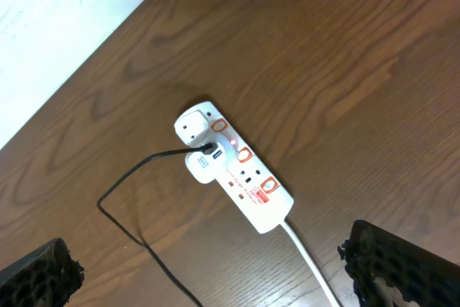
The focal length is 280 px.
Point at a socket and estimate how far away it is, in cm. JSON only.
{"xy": [234, 166], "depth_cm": 39.1}
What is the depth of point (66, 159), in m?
0.502
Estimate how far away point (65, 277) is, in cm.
9.4
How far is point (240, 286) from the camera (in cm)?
40.8
